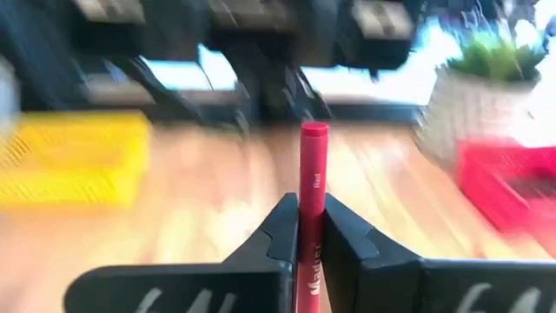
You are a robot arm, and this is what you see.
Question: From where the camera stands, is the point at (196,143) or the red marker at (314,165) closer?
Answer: red marker at (314,165)

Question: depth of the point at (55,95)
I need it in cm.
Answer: 42.2

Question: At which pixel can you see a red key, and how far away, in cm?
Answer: Not found.

